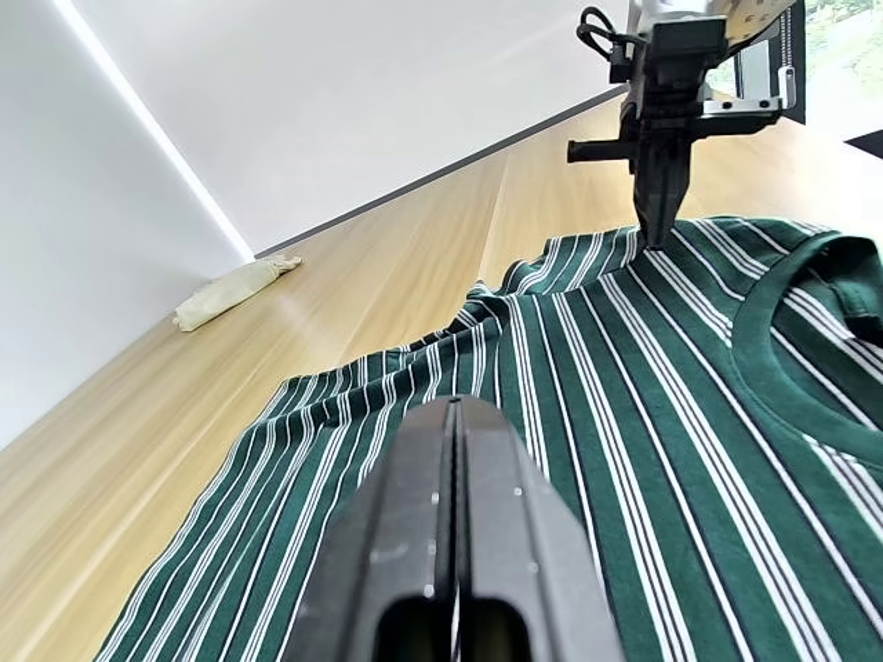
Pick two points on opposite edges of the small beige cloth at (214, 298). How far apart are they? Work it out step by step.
True size ≈ 20.3 cm
Endpoints: (174, 322), (285, 257)
Size in pixels = √((285 - 174)² + (322 - 257)²) = 129 px
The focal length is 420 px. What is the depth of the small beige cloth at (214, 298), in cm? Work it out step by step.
Distance from the camera = focal length × true size / size in pixels = 420 × 20.3 / 129 = 66.1 cm
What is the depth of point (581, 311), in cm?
28.4
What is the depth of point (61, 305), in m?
0.68
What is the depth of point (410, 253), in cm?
52.8
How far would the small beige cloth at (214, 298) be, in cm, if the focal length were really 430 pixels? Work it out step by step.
Distance from the camera = focal length × true size / size in pixels = 430 × 20.3 / 129 = 67.7 cm
